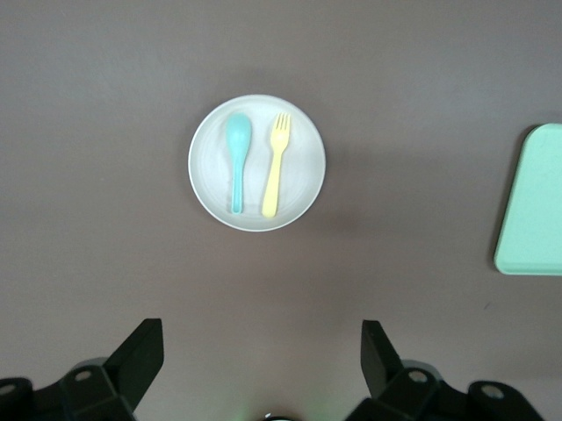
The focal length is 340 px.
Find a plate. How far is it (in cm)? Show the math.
Position in the image: (301, 167)
Endpoints: (188, 163), (325, 163)
Span in pixels = 325 - 188 = 137 px
Actual span ≈ 19.8 cm
Depth = focal length · actual span / span in pixels = 340 · 19.8 / 137 = 49.1 cm
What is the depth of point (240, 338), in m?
0.584
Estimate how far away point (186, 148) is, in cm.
48.9
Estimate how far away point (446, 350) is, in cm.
65.1
